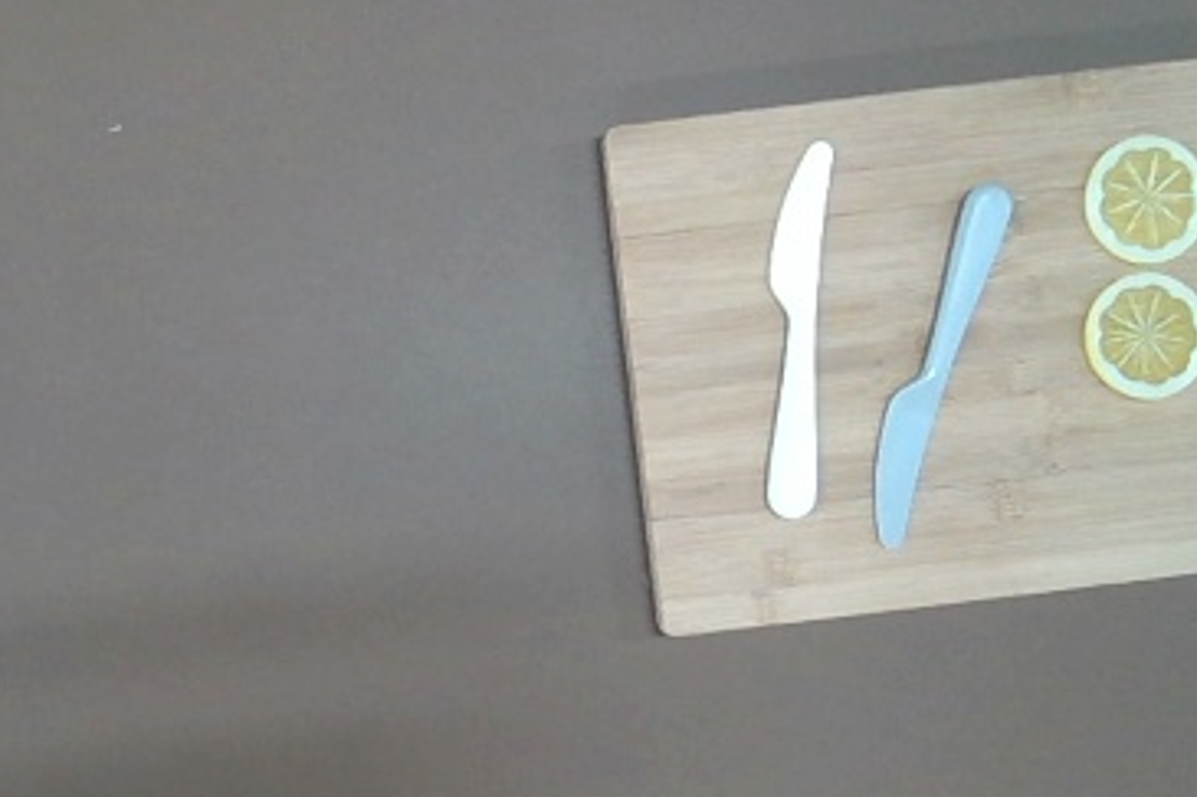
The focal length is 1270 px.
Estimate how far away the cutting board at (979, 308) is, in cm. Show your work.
Real span ≈ 23.8 cm
Edge pixels: (953, 85), (1014, 593)
Span in the image = sqrt((1014 - 953)^2 + (593 - 85)^2) = 512 px
Distance from the camera = focal length * real span / span in the image = 1270 * 23.8 / 512 = 59.0 cm
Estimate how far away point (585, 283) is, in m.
0.601
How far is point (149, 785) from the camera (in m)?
0.608
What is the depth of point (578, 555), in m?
0.604
